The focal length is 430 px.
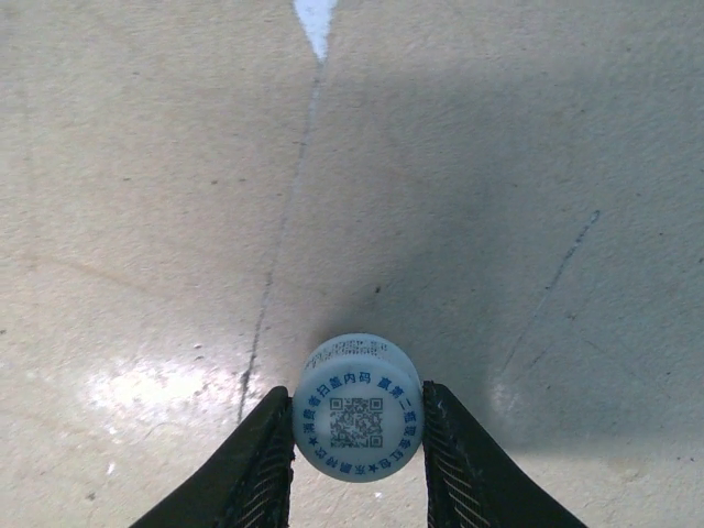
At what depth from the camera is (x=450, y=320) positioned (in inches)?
4.01

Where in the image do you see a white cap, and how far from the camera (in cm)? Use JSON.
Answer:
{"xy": [358, 410], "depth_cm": 8.9}

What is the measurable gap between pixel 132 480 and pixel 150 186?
0.258ft

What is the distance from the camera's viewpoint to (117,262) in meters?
0.105

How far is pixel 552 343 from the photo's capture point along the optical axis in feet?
0.332

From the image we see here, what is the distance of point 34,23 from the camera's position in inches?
3.80

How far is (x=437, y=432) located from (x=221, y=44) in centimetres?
9.3

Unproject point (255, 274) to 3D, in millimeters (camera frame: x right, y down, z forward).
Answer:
(-23, 3, 103)

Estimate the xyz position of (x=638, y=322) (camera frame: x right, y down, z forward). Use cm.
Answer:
(6.6, 1.4, 9.9)

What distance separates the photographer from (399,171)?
0.097m

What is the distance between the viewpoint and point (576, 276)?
0.322 ft

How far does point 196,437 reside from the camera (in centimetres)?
11.1

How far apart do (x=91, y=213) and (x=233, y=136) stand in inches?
1.58

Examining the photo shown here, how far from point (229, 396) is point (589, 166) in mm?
101

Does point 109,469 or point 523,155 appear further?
point 109,469

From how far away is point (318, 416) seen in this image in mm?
89
